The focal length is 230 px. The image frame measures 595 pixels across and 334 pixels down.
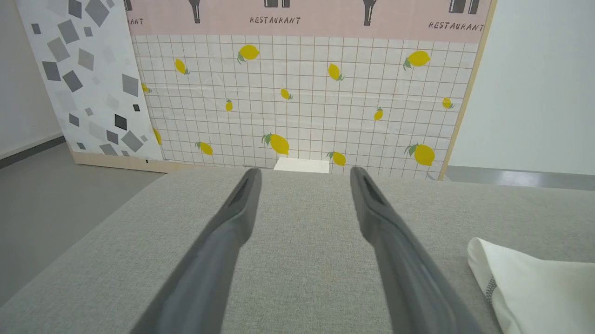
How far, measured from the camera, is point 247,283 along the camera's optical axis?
9.25 inches

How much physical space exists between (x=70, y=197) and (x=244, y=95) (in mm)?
915

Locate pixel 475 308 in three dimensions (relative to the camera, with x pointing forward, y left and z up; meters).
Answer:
(0.204, -0.162, -0.129)

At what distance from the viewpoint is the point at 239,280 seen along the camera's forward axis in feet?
0.781

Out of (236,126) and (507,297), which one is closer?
(507,297)

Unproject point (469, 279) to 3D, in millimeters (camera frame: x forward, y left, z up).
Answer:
(231, -175, -115)

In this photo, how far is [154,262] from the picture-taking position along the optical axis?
26.1 cm

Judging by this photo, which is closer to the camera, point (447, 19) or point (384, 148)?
point (447, 19)

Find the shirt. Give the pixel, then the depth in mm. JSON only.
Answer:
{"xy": [535, 288], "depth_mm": 212}

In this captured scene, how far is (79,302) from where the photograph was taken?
21.7cm

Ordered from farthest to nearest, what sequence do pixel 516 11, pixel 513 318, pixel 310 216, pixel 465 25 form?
1. pixel 516 11
2. pixel 465 25
3. pixel 310 216
4. pixel 513 318

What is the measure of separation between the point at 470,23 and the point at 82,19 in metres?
1.437

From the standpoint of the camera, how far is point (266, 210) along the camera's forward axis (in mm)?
339

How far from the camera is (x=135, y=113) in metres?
1.014

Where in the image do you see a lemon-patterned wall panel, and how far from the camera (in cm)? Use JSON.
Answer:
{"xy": [298, 93], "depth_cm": 88.2}

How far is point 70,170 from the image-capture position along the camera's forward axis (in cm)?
119.9

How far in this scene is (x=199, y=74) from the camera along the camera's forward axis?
0.896 meters

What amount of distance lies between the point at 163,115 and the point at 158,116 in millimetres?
23

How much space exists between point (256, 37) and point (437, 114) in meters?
0.726
